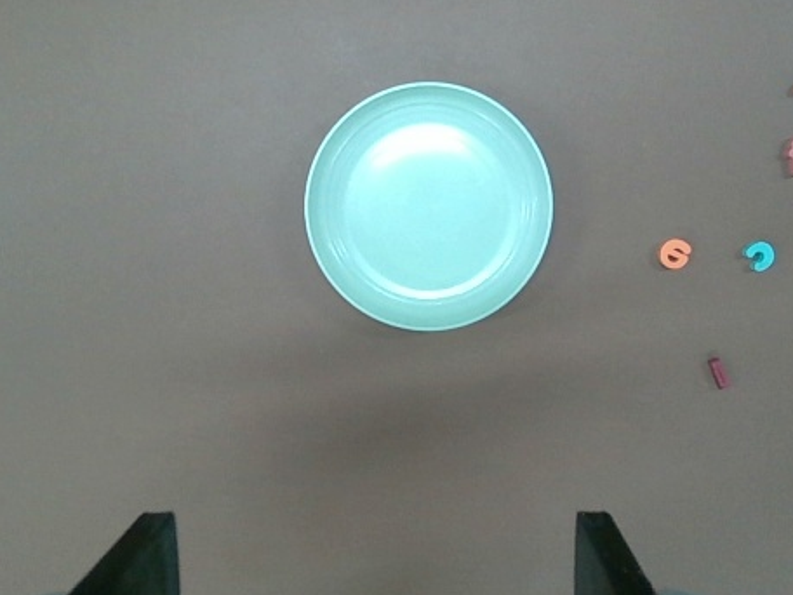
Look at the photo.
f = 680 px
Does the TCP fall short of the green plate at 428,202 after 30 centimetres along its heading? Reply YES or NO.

YES

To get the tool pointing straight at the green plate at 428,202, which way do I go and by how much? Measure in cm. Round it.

Right 2 centimetres, up 8 centimetres

